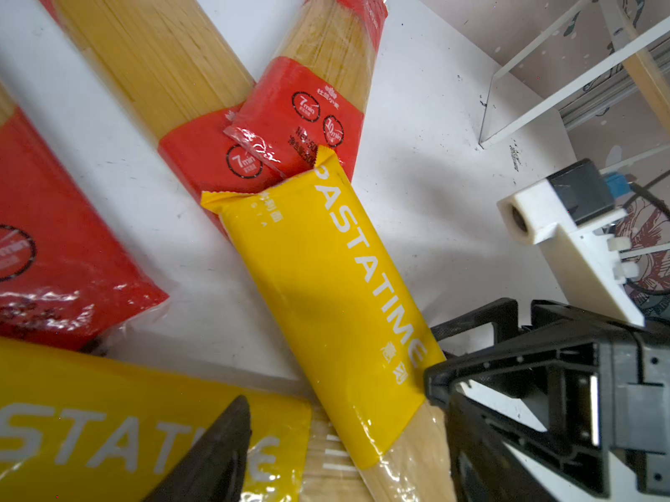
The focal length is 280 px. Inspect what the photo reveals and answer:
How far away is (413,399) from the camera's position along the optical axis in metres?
0.15

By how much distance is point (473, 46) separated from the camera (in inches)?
19.14

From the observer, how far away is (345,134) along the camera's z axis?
0.685ft

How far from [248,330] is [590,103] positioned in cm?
88.0

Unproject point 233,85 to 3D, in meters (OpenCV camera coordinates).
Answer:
(-0.066, -0.103, 0.187)

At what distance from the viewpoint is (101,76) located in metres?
0.16

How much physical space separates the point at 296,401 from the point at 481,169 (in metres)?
0.35

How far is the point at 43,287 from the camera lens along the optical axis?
0.12m

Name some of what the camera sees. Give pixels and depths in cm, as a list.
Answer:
- yellow PASTATIME packet [338,283]: 15.5 cm

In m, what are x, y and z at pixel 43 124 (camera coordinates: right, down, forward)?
(-0.150, -0.061, 0.150)

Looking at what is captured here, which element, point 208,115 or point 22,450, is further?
point 208,115

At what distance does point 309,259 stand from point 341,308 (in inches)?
1.17

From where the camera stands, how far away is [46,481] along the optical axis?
96 millimetres

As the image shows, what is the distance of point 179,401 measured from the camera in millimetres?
123

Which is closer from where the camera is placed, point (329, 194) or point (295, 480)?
point (295, 480)

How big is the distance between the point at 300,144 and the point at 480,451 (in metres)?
0.17

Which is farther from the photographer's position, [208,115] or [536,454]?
[208,115]

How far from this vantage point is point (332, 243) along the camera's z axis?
0.16 m
